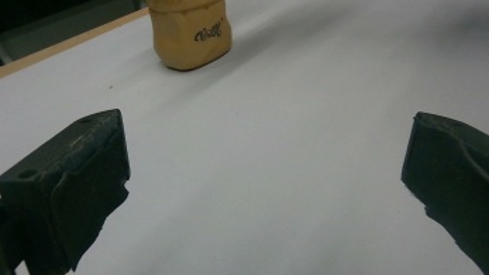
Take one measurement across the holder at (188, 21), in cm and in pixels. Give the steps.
Actual size: about 7.4 cm
Opposite edges: (151, 22), (225, 10)
Size in pixels = sqrt((225 - 151)^2 + (22 - 10)^2) = 75 px
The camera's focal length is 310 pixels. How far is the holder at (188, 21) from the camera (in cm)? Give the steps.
Depth = focal length * actual size / size in pixels = 310 * 7.4 / 75 = 30.6 cm
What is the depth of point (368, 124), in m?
0.23
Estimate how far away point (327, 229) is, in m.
0.17
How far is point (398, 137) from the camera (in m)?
0.21
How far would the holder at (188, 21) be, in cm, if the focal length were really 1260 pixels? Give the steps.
Depth = focal length * actual size / size in pixels = 1260 * 7.4 / 75 = 124.3 cm
